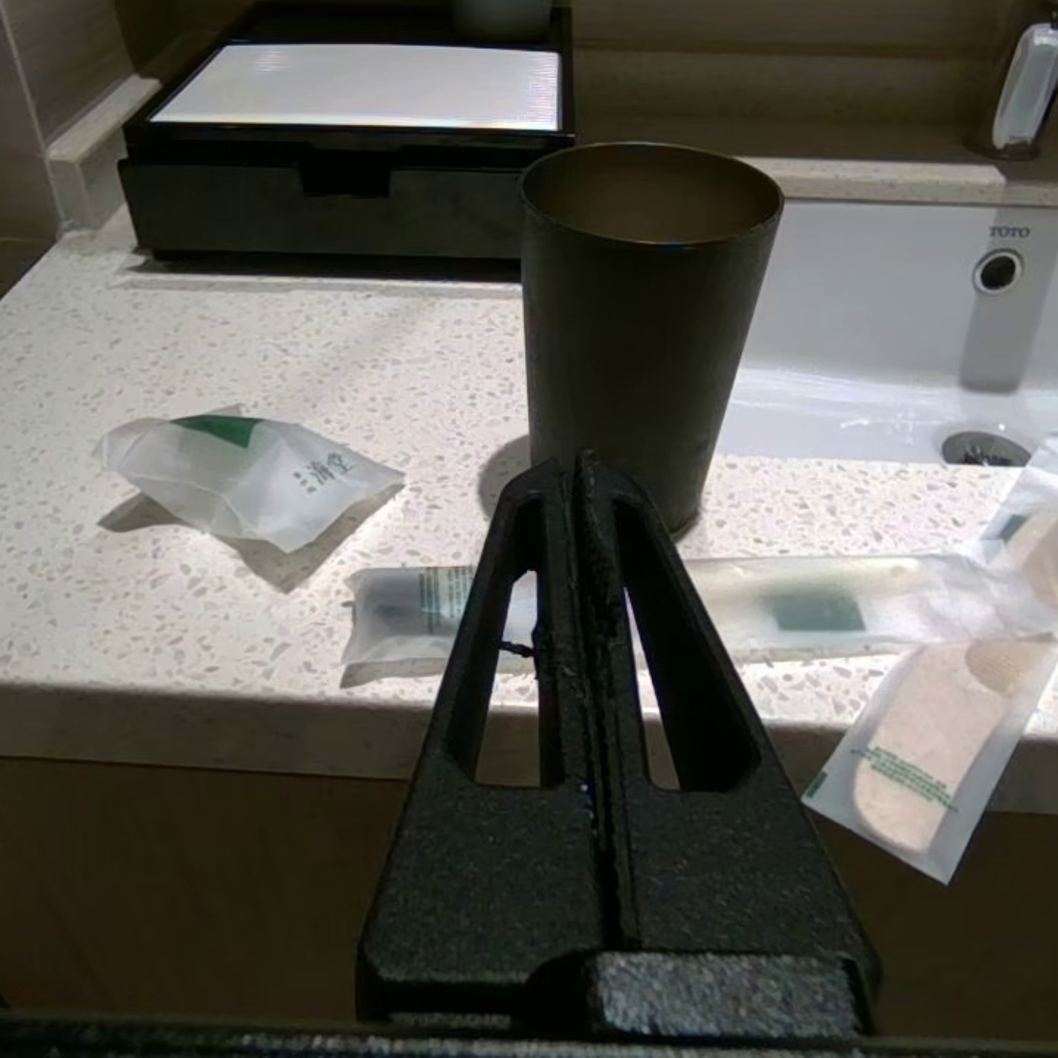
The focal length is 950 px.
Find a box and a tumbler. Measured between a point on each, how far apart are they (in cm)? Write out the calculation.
Box: at (352, 146), depth: about 44.4 cm
Tumbler: at (646, 322), depth: about 26.5 cm
Difference across the image: about 16.5 cm
Depth difference = 44.4 - 26.5 = 17.9 cm
Distance = sqrt(difference across the image^2 + depth difference^2) = sqrt(16.5^2 + 17.9^2) = 24.3 cm
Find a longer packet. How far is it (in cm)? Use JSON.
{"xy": [963, 677], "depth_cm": 27.3}
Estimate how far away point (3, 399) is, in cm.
39.2
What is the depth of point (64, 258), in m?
0.49
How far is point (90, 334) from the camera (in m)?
0.43
